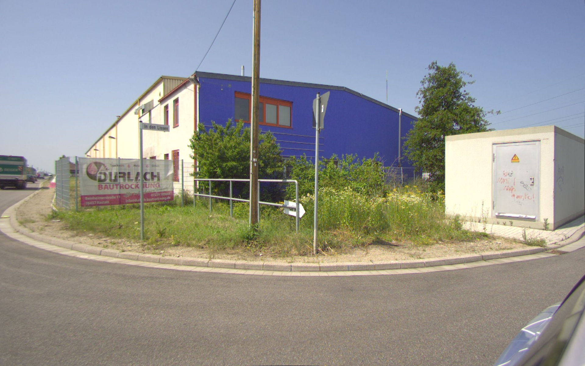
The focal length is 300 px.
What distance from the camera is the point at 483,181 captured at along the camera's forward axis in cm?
990

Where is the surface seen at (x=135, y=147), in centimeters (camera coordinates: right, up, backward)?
(-1478, 298, -2924)

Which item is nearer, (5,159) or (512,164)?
(512,164)

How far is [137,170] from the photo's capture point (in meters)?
12.2

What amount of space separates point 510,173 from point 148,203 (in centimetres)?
1325

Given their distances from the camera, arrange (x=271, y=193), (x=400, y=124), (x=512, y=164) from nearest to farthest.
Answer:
(x=512, y=164), (x=271, y=193), (x=400, y=124)

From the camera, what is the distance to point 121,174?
11896 mm

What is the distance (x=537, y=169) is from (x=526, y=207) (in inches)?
43.8

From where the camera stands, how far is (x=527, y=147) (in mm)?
8994

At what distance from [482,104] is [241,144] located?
1868 cm

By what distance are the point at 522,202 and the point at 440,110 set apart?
13.4m

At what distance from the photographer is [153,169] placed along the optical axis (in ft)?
41.5

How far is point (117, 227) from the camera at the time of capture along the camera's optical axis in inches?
317

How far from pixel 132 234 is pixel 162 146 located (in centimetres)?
1517

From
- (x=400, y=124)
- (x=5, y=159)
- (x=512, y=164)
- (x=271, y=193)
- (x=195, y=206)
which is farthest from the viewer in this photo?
(x=5, y=159)

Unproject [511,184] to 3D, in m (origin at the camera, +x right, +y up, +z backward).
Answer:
(6.85, -0.16, -9.29)

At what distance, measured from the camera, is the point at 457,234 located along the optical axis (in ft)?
24.5

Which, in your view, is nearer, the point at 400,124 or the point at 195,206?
the point at 195,206

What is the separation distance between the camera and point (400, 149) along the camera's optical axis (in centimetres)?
2612

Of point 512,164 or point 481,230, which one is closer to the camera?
point 481,230

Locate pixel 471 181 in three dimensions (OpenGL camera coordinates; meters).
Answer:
(6.16, -0.04, -10.18)

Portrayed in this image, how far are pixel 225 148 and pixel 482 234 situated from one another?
10122 millimetres

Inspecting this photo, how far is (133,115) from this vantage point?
29935mm
